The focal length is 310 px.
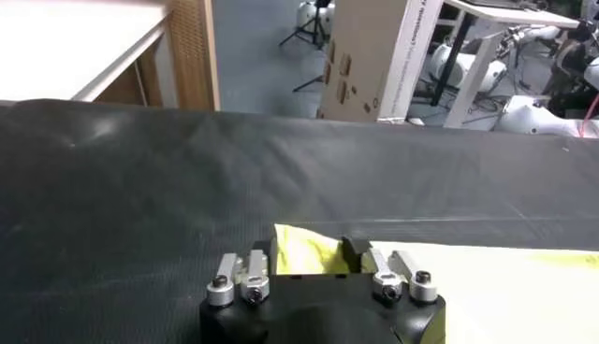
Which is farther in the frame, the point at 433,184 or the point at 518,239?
the point at 433,184

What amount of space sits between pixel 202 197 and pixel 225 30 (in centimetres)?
334.7

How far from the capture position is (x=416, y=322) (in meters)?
0.138

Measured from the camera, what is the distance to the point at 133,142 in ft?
0.993

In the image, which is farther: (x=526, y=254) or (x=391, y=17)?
(x=391, y=17)

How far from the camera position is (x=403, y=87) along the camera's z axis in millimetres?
1026

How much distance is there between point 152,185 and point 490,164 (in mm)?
346

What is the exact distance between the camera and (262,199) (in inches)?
10.34

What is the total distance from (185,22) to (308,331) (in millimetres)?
854

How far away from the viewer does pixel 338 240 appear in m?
0.227

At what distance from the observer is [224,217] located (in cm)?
24.4

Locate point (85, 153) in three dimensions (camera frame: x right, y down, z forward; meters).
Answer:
(-0.199, -0.018, 0.284)

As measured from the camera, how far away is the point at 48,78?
0.415 metres

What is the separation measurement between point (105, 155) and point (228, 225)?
0.146 metres

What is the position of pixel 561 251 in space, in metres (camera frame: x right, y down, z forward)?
(0.210, 0.063, 0.245)

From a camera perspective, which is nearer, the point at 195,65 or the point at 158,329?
the point at 158,329

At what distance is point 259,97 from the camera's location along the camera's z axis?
215.5 centimetres
